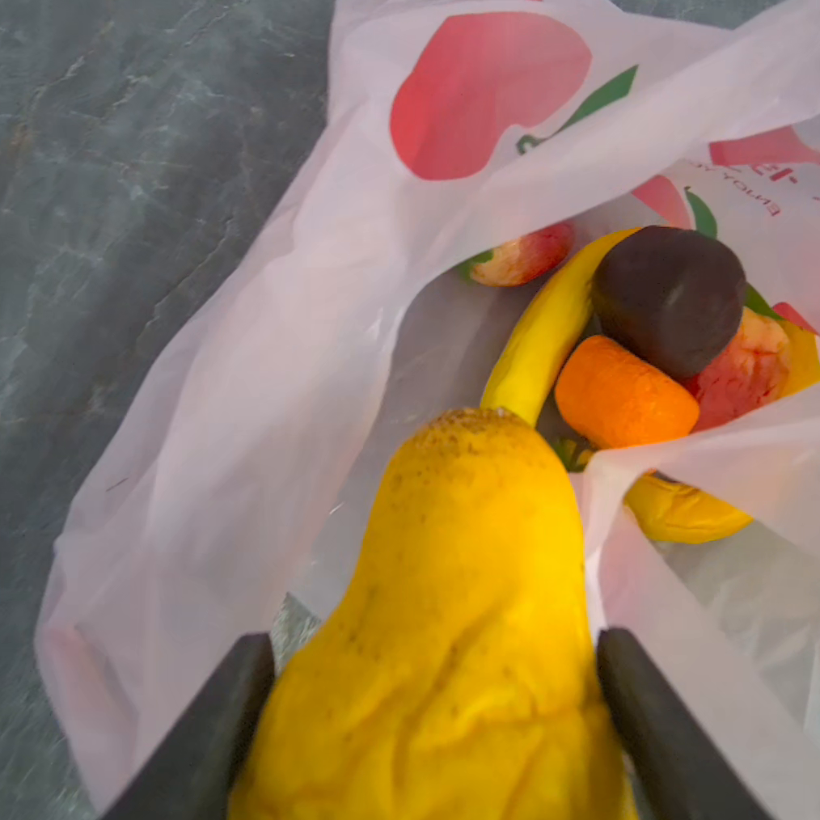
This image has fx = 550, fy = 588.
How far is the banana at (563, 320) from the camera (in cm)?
24.2
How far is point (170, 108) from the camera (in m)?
0.27
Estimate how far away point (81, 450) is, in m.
0.22
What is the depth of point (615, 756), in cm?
6.8
